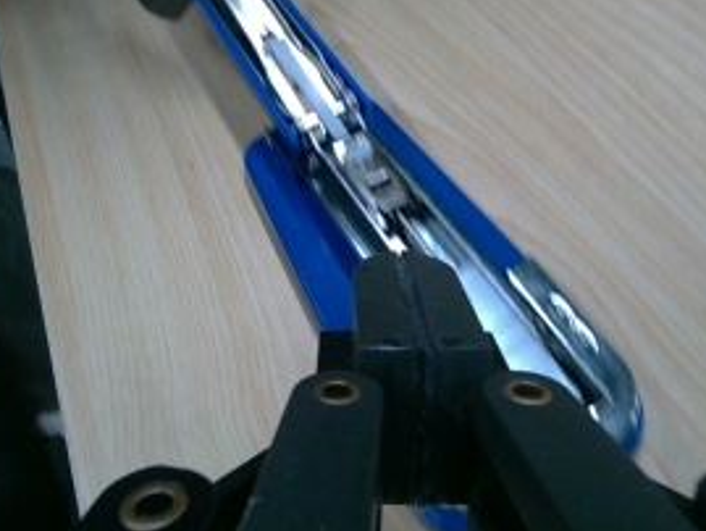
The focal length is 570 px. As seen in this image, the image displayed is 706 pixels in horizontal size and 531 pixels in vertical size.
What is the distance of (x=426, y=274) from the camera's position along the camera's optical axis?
0.099 metres

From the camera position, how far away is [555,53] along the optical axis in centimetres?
20.5

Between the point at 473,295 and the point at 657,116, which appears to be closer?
the point at 473,295

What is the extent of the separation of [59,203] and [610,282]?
0.580 ft

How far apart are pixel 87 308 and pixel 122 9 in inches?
6.08

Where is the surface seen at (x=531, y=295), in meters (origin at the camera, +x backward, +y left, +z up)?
(-0.136, -0.043, -0.007)

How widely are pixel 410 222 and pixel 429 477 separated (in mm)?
73

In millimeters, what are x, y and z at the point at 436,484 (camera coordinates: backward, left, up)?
(-80, -12, -31)

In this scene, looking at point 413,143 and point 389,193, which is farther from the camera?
point 413,143

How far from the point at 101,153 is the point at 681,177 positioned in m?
0.193

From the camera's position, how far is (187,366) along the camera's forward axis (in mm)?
156

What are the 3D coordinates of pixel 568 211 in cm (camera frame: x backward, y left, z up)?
(-16.8, -6.3, 1.6)

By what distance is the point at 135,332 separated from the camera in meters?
0.163

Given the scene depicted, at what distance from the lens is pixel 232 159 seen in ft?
0.642

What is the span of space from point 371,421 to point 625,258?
0.120 meters

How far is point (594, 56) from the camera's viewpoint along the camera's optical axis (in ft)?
0.662

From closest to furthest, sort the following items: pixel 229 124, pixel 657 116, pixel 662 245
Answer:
pixel 662 245, pixel 657 116, pixel 229 124

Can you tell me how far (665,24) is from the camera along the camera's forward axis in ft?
0.677

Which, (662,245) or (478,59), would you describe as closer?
(662,245)

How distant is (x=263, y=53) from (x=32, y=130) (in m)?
0.107

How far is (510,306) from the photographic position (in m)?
0.132

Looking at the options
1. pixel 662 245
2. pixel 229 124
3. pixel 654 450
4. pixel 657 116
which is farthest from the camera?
pixel 229 124

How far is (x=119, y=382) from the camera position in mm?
155
